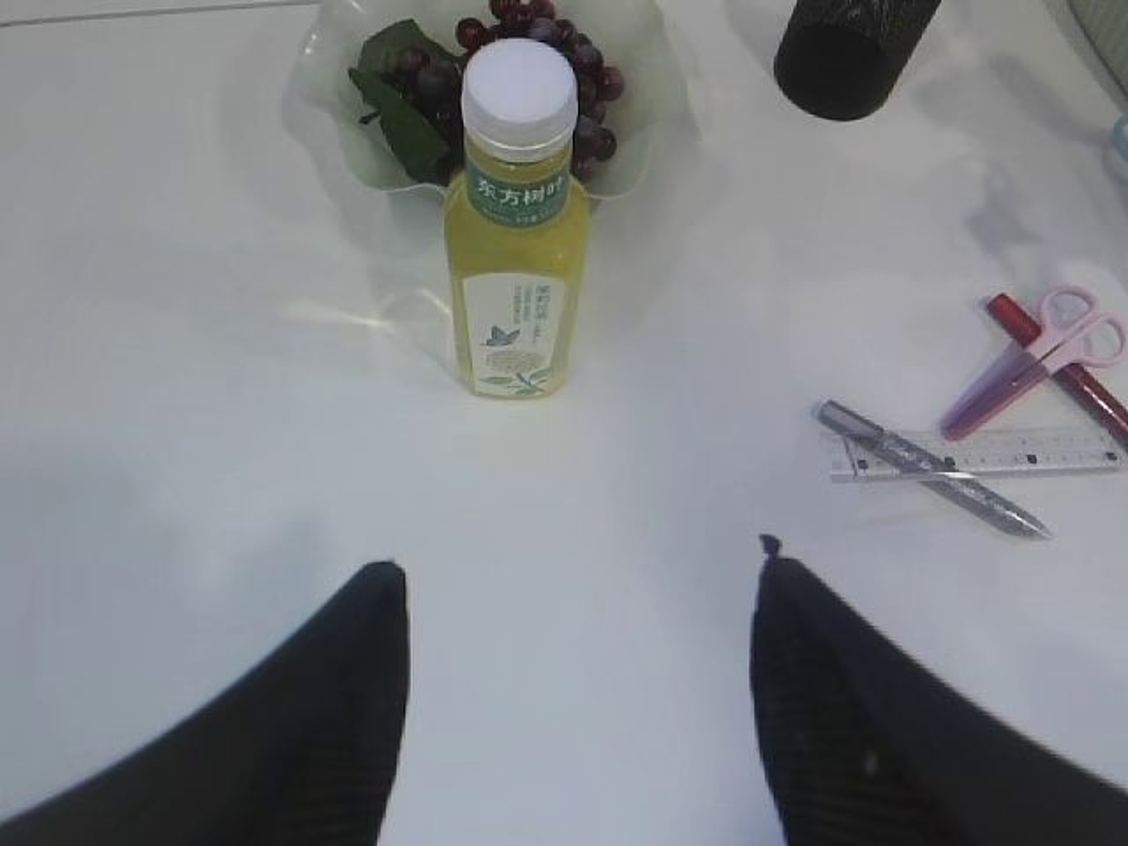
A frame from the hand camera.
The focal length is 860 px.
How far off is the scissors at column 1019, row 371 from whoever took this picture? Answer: 48.8 cm from the camera.
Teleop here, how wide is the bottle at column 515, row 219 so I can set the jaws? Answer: Something like 5.8 cm.
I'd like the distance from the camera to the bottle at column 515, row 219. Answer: The bottle at column 515, row 219 sits about 33.6 cm away.
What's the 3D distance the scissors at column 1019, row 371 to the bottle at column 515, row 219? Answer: Roughly 31.8 cm.
